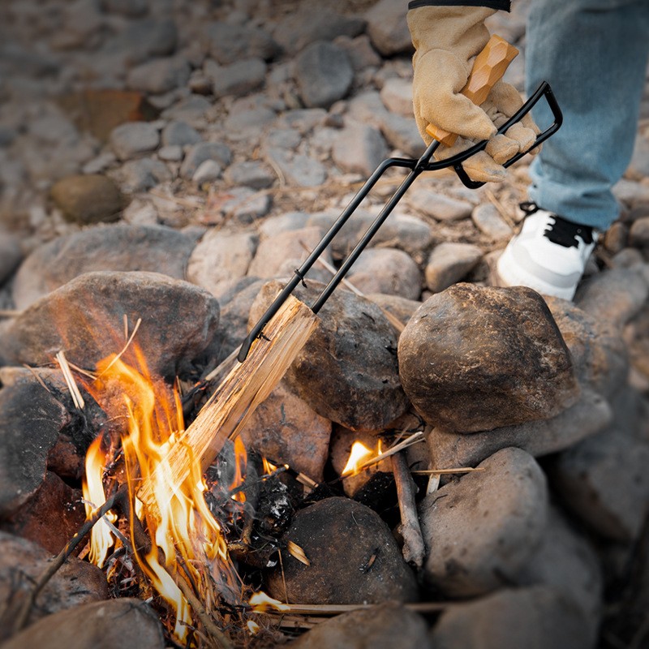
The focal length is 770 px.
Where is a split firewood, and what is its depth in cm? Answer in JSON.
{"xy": [237, 396], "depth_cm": 107.0}
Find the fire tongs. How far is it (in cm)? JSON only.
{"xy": [400, 192], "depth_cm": 101.7}
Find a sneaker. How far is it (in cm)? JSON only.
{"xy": [546, 254], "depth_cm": 133.7}
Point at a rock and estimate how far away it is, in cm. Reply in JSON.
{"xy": [523, 435], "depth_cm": 105.3}
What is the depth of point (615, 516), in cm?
70.6
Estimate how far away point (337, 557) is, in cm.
99.9
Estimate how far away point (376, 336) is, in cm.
119.5
